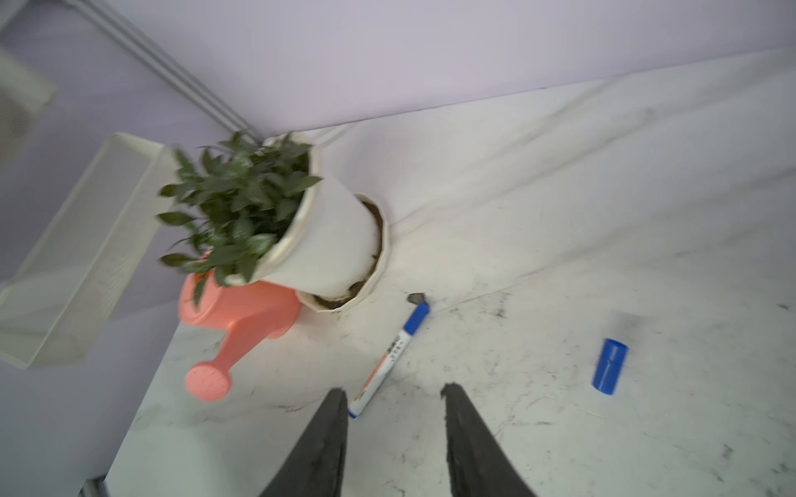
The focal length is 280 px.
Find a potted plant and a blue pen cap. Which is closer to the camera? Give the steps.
Potted plant: at (280, 228), depth ~ 25.3 cm
Blue pen cap: at (615, 351), depth ~ 21.1 cm
Comparison: 21.1 < 25.3
Closer: blue pen cap
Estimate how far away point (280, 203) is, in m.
0.246
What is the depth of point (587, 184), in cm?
27.4
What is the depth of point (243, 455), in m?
0.363
